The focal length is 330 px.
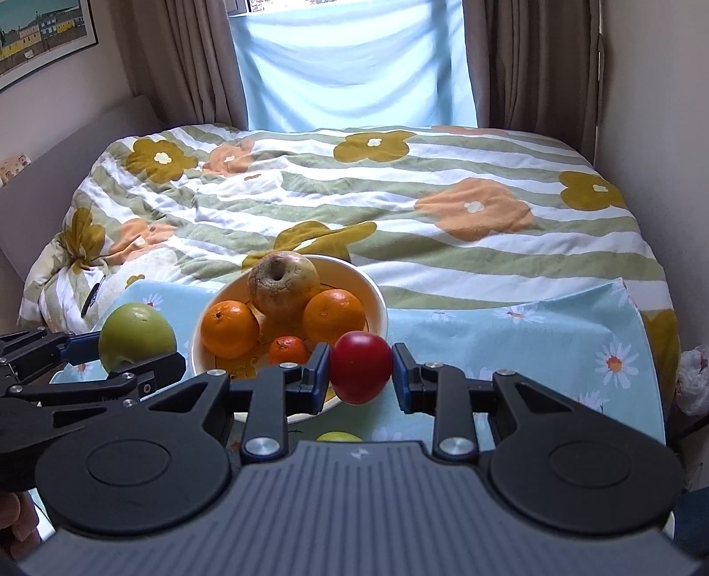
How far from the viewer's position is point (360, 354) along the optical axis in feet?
0.408

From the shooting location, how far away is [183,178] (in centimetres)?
110.2

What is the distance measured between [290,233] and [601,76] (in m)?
1.268

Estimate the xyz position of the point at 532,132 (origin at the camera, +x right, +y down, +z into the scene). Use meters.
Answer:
(0.740, -0.600, 1.172)

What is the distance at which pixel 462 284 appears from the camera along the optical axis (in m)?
0.595

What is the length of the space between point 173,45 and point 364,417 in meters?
1.739

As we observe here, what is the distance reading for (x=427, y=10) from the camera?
1049mm

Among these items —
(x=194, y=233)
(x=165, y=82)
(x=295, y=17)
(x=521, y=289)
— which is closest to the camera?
(x=521, y=289)

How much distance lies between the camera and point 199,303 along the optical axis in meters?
0.392

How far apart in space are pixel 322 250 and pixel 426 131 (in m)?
0.699

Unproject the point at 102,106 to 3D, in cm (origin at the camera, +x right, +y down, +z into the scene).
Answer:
(-127.9, -83.3, 111.0)

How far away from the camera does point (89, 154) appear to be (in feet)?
3.339

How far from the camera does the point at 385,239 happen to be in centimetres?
68.2

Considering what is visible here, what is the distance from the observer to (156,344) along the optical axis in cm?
16.0

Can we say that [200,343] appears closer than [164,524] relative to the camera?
No

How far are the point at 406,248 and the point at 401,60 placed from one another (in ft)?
3.495

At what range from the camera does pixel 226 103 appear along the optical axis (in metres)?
1.433

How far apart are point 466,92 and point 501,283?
1.124 meters

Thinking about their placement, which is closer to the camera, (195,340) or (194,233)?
(195,340)

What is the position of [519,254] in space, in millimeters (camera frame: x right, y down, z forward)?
(331, -39, 621)

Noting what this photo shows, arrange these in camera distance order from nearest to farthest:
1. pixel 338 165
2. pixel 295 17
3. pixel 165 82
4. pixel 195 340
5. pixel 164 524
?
pixel 164 524
pixel 195 340
pixel 338 165
pixel 295 17
pixel 165 82

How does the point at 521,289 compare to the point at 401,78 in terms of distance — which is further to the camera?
the point at 401,78

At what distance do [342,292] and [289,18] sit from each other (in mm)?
1508
